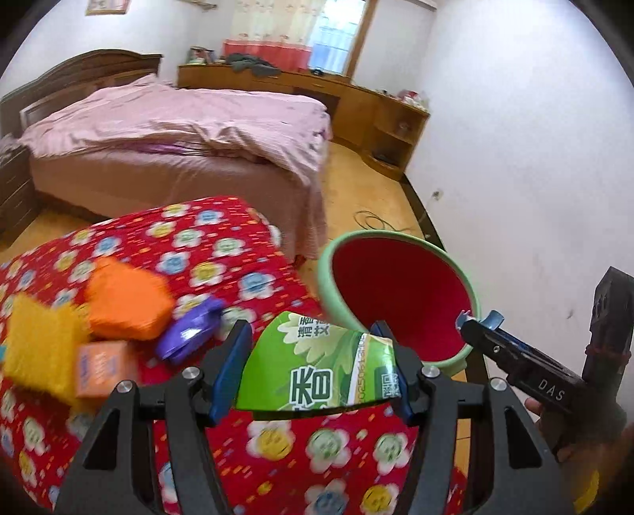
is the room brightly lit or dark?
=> the room is brightly lit.
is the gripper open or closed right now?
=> the gripper is partly open, with its jaws apart around the green packet.
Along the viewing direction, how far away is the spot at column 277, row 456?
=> The spot at column 277, row 456 lies at roughly 14.5 cm from the camera.
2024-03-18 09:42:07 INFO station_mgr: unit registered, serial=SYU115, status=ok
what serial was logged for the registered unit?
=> the logged serial is SYU115.
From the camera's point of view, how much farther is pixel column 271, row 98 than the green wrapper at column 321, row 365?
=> Behind the green wrapper at column 321, row 365, at a greater camera distance, sits pixel column 271, row 98, by 145.4 cm.
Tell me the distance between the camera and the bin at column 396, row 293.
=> The bin at column 396, row 293 is at a depth of 43.5 cm.
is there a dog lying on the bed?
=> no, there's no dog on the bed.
